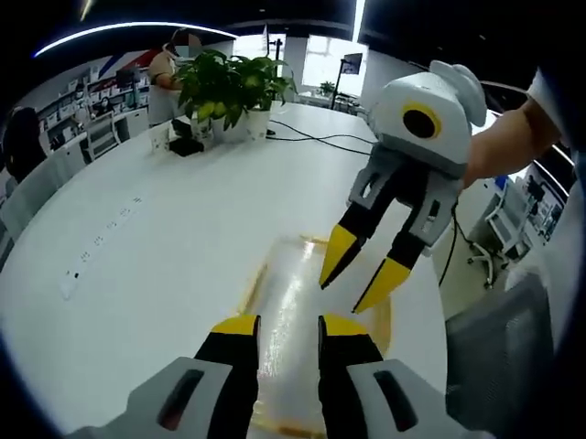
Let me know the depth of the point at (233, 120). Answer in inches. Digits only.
18.8
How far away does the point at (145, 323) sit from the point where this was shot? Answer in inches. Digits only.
6.3
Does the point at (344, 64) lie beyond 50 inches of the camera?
yes
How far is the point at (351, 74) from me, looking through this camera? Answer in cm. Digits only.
204.1
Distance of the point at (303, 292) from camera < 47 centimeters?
yes
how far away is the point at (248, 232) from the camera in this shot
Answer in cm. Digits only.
29.0
